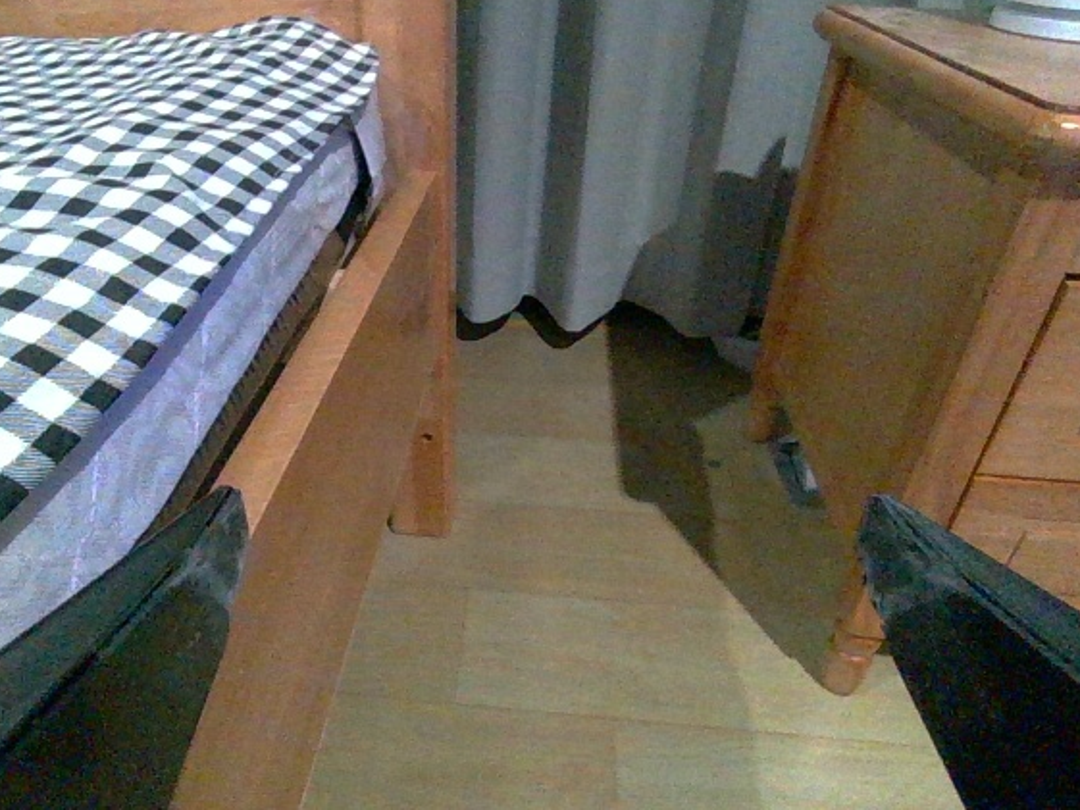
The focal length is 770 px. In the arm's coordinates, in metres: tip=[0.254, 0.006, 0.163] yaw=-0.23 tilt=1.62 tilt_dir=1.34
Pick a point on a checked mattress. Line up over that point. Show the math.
Checked mattress: pixel (56, 253)
Spot straight below the gripper: below the image
Gap right in the image ≈ -0.146 m
Gap up in the image ≈ 0.155 m
Image right, in the arm's axes = (cos(yaw), sin(yaw)) = (cos(-0.23), sin(-0.23)) = (0.974, -0.228)
Image up, in the arm's axes = (-sin(yaw), cos(yaw)) = (0.228, 0.974)
Move = gap right · image right + gap up · image up = -0.146 · (0.974, -0.228) + 0.155 · (0.228, 0.974) = (-0.107, 0.184) m
Target = tip + move = (0.254, 0.006) + (-0.107, 0.184) = (0.147, 0.190) m
Length of the move = √((-0.107)² + 0.184²) = 0.213 m
Lined up already (within 0.02 m)? 0.213 ≥ 0.02, so no
